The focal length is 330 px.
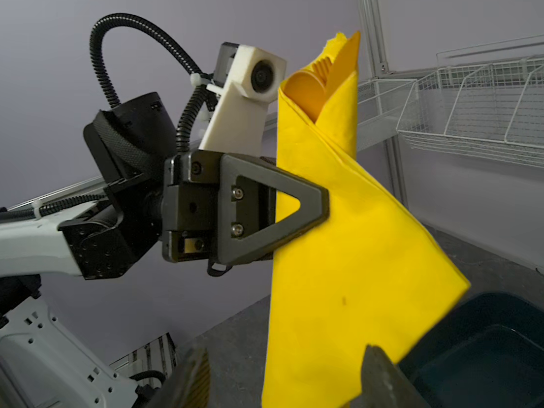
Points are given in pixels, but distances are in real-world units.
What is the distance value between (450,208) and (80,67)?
0.902 meters

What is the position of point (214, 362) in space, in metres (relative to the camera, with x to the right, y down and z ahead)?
(-0.115, 0.303, 0.715)

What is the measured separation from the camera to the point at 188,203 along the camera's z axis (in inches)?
8.15

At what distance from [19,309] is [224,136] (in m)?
0.381

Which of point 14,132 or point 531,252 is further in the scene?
point 531,252

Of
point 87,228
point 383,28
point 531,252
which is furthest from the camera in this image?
point 383,28

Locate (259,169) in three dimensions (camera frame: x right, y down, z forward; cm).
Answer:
(-0.7, -2.0, 19.5)

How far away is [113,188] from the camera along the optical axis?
26.6 cm

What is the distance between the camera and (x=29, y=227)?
349 mm

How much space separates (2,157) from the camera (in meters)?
0.622

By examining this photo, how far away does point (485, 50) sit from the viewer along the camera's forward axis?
60.6 centimetres

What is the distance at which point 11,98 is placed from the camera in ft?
1.978

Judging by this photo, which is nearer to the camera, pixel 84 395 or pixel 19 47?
pixel 84 395

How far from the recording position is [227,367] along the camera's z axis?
69.5 cm

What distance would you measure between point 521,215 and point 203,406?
2.631ft

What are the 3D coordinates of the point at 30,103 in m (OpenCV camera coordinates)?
(-0.446, -0.178, 0.615)

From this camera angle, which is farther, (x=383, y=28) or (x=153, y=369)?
(x=383, y=28)

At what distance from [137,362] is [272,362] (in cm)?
71.5

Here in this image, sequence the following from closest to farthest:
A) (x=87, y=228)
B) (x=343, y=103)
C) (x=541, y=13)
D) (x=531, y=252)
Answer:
1. (x=343, y=103)
2. (x=87, y=228)
3. (x=541, y=13)
4. (x=531, y=252)

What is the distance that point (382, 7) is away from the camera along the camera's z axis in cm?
79.7

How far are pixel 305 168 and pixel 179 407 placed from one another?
0.124 metres

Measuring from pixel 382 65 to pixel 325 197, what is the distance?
81.6 cm

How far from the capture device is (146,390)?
0.492m
